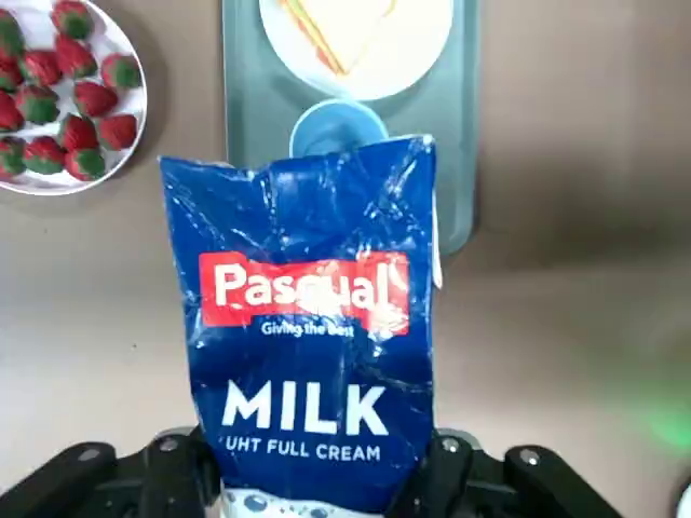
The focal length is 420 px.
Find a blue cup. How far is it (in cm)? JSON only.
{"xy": [337, 124], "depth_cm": 36.3}
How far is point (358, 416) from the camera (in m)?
0.10
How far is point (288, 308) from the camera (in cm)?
10.0
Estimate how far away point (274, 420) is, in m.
0.10
